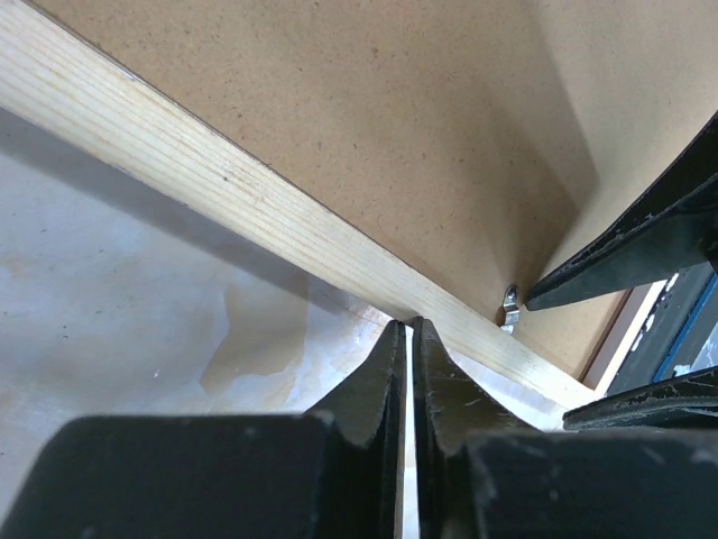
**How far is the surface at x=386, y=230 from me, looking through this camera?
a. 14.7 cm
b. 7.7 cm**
a.

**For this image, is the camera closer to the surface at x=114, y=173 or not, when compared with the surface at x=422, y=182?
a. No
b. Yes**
b.

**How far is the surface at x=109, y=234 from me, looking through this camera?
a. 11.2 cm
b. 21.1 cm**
a.

